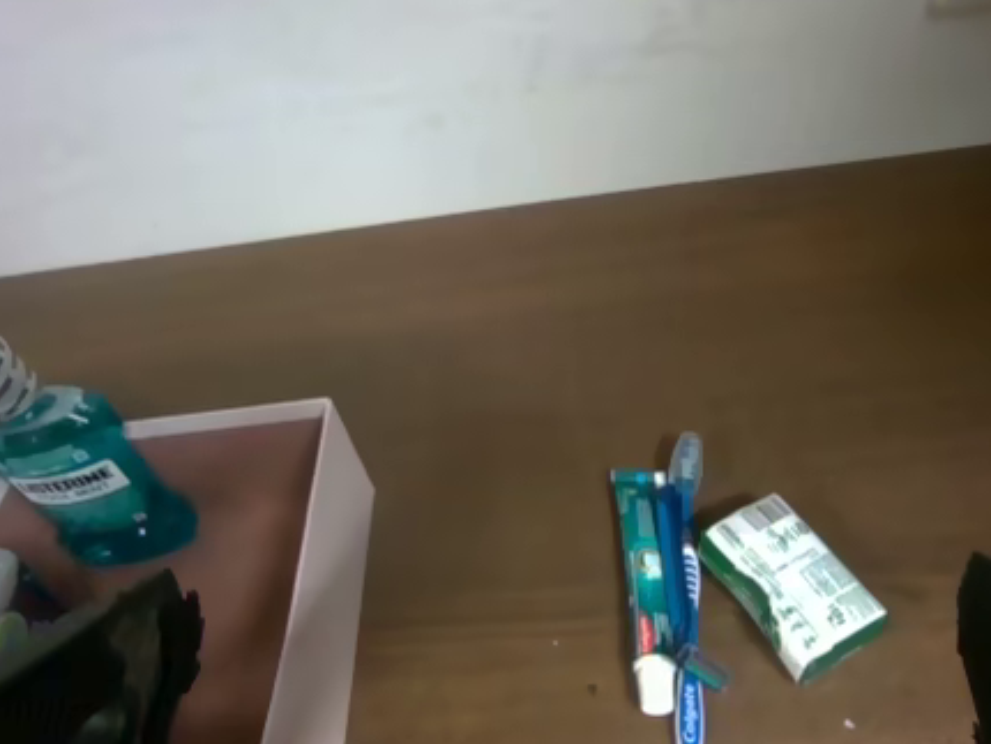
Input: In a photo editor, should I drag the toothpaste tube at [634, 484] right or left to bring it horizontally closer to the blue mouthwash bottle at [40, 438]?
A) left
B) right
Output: A) left
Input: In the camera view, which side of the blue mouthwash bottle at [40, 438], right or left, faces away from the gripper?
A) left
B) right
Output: A) left
